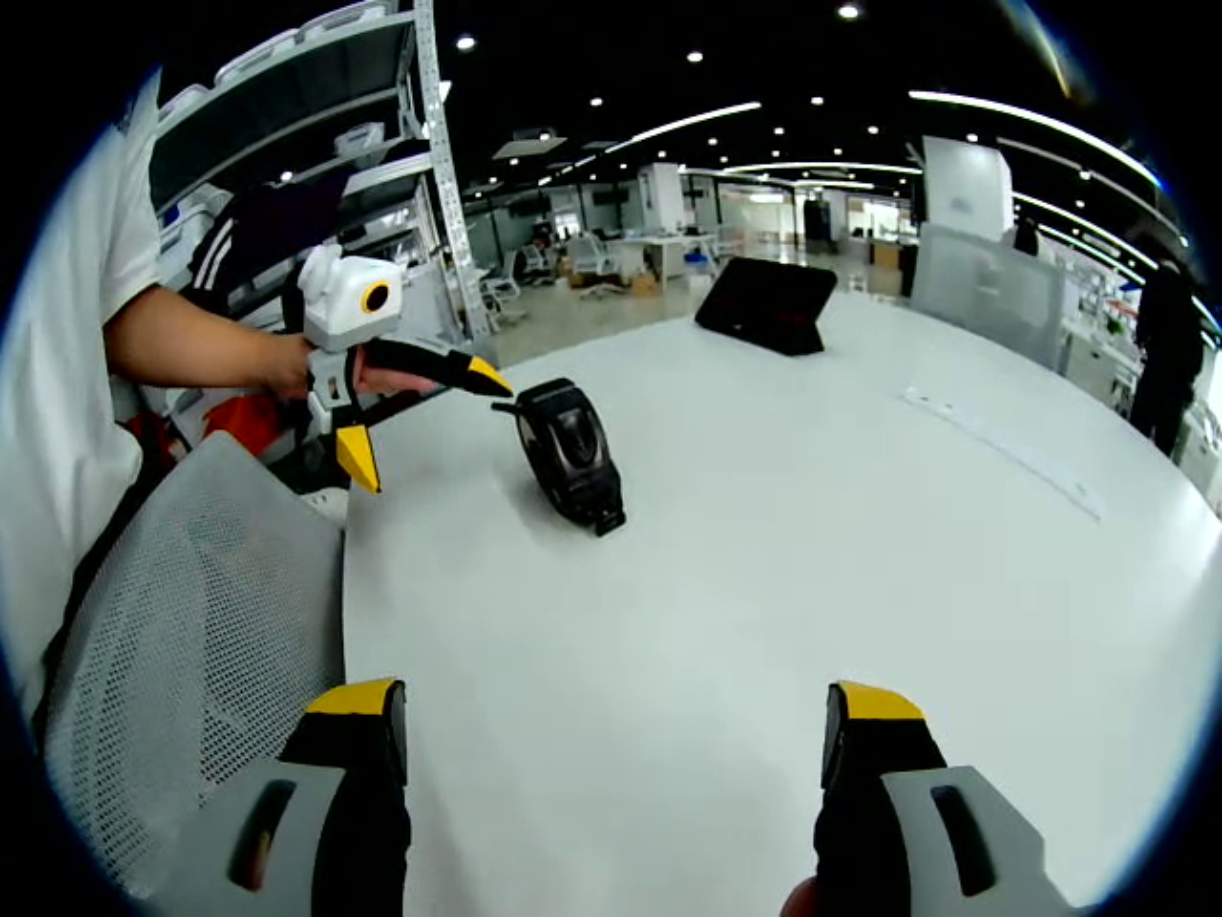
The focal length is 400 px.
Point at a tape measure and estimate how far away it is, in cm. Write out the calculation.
Position in the image: (573, 451)
Endpoints: (531, 387), (615, 529)
Size in pixels = √((615 − 531)² + (529 − 387)²) = 165 px
Real size ≈ 11.0 cm
Distance = focal length × real size / size in pixels = 400 × 11.0 / 165 = 26.7 cm
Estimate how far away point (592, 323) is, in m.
3.308
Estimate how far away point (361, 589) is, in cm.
25.2
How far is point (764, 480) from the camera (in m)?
0.288
